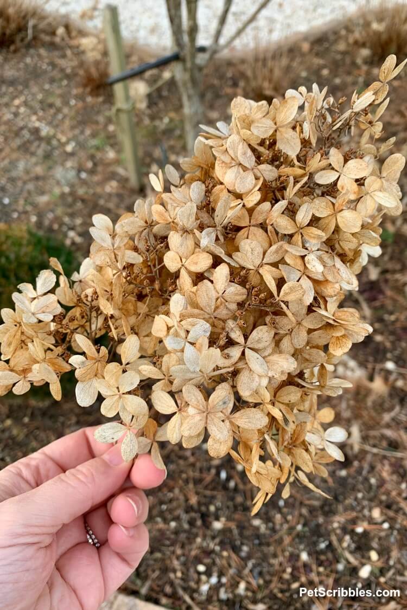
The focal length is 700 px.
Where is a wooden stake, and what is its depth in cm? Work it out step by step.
Position in the image: (121, 94)
Opposite edges: (108, 4), (136, 187)
Apparent size = √((136 − 108)² + (187 − 4)²) = 185 px
Physical size ≈ 65.0 cm
Distance from the camera = focal length × physical size ÷ apparent size = 700 × 65.0 ÷ 185 = 245.9 cm
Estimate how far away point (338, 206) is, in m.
1.238
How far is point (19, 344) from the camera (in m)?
1.273
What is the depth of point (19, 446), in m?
2.056
